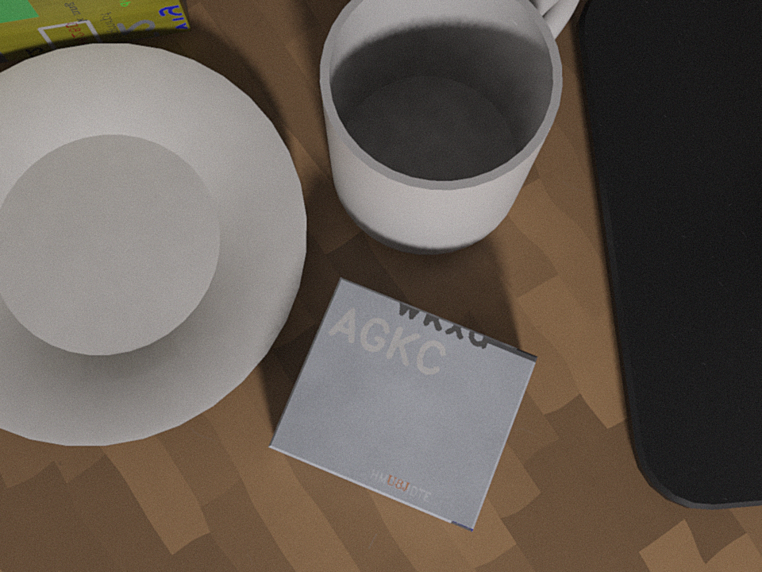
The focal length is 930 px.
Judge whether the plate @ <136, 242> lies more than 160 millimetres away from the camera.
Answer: Yes.
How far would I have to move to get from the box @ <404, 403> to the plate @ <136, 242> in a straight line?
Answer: 127 millimetres.
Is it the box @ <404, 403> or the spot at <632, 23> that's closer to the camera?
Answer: The box @ <404, 403>.
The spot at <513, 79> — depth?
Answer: 351 millimetres.
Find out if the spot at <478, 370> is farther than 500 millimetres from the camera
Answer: No.
